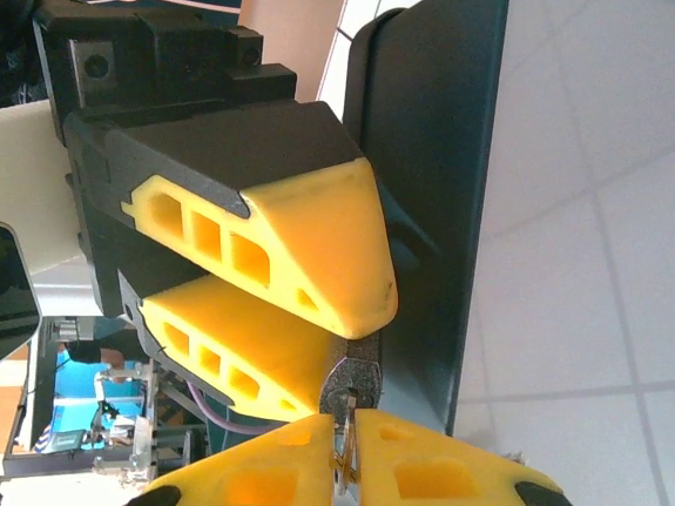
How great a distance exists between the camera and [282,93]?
147 mm

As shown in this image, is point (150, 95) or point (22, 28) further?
point (22, 28)

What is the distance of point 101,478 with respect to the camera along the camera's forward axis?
3.35 metres

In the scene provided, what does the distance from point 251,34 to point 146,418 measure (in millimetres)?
3845

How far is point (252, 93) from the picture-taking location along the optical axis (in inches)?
5.54

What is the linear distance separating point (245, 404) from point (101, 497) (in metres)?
4.06

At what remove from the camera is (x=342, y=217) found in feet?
0.34

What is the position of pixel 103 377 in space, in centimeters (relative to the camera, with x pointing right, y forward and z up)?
(-180.7, 352.2, -96.2)

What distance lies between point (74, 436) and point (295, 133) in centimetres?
406.5

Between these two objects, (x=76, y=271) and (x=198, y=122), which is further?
(x=76, y=271)

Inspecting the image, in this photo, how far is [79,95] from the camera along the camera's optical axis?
0.12 m

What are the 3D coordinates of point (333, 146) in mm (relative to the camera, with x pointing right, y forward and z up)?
(-1, 113, 26)

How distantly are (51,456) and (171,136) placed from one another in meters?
4.09

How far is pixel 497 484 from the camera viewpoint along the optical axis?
6.2cm

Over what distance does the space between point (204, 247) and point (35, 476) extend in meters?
4.16

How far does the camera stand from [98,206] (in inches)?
4.88

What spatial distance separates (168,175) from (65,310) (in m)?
0.38

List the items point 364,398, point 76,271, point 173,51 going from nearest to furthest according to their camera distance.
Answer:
point 364,398 → point 173,51 → point 76,271

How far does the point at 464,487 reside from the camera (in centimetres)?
6.7

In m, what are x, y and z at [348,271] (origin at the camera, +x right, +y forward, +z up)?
(0.002, 0.101, -0.004)

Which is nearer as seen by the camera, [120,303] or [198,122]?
[198,122]

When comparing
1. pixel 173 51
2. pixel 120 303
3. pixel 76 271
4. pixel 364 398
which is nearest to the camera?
pixel 364 398

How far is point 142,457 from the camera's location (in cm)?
319.9
